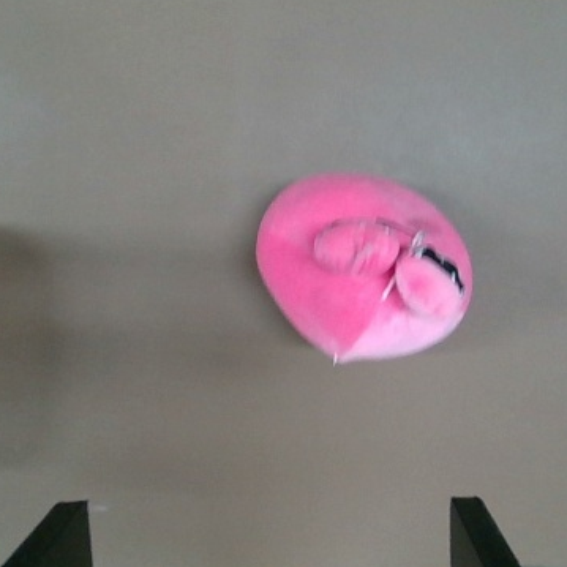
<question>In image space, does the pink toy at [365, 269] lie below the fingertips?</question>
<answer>No.</answer>
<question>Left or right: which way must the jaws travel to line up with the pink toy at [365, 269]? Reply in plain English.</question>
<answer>To grasp the pink toy at [365, 269], the jaws have to slide right.</answer>
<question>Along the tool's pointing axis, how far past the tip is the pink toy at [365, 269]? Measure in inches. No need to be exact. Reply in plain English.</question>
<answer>The remaining forward travel before the fingers are even with the pink toy at [365, 269] is 11 inches.</answer>
